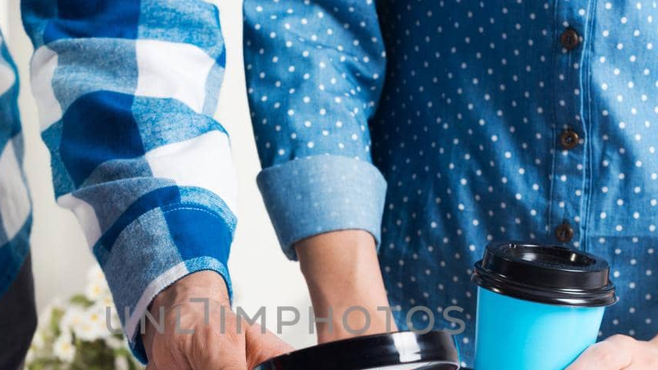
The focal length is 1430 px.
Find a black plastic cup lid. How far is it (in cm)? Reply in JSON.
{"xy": [546, 275], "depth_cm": 87.7}
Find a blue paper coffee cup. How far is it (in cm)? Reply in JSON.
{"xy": [531, 326], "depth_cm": 90.3}
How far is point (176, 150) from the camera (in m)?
0.995
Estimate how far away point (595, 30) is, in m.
1.065
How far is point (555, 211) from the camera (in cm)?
110.5
